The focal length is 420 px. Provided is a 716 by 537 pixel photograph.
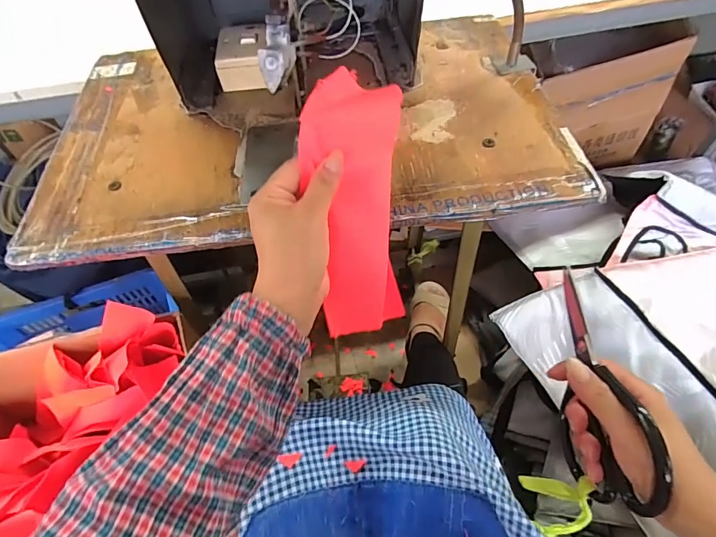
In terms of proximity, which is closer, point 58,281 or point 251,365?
point 251,365

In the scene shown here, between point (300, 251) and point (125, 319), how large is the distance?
0.388 metres

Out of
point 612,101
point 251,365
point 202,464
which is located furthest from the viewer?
point 612,101

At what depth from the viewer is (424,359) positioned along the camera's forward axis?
80.0 cm

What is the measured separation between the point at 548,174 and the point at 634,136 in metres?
0.860

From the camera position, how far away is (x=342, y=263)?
0.349 meters

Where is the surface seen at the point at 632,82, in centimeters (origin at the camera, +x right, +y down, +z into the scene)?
(62.4, -42.3, 96.1)

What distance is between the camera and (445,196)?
0.439 meters

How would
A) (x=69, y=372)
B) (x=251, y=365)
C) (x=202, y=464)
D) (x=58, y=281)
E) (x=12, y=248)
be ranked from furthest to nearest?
(x=58, y=281), (x=69, y=372), (x=12, y=248), (x=251, y=365), (x=202, y=464)

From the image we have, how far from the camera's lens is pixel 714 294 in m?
0.805

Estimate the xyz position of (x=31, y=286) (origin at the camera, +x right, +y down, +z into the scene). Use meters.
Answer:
(-0.882, 0.049, 1.143)

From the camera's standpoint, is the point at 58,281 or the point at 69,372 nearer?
the point at 69,372

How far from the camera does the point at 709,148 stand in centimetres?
108.8

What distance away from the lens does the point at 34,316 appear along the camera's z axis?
0.964m

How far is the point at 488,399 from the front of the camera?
104.3 cm

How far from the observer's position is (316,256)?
312 mm

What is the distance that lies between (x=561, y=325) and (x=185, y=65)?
767mm

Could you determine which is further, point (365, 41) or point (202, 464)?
point (365, 41)

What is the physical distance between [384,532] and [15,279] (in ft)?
4.008

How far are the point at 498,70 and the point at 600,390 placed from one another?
0.436m

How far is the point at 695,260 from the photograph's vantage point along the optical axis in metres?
0.843

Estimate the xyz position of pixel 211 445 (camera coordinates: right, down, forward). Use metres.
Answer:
(-0.088, 0.107, 0.255)

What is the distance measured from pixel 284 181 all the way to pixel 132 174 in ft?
0.839
